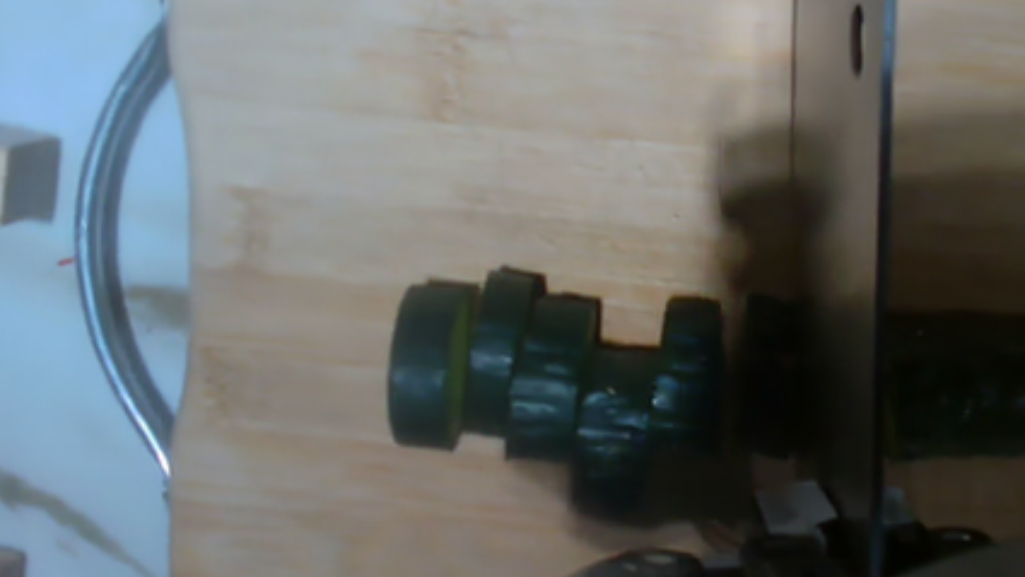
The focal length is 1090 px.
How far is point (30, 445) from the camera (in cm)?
28.9
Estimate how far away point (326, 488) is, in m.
0.270
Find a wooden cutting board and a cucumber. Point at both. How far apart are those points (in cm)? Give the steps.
Wooden cutting board: pixel (483, 1), depth ≈ 24.2 cm
Cucumber: pixel (428, 348), depth ≈ 22.9 cm
Difference across the image ≈ 7.7 cm
Depth difference = 24.2 - 22.9 = 1.3 cm
Distance = sqrt(difference across the image^2 + depth difference^2) = sqrt(7.7^2 + 1.3^2) = 7.8 cm
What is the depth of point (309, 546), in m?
0.273
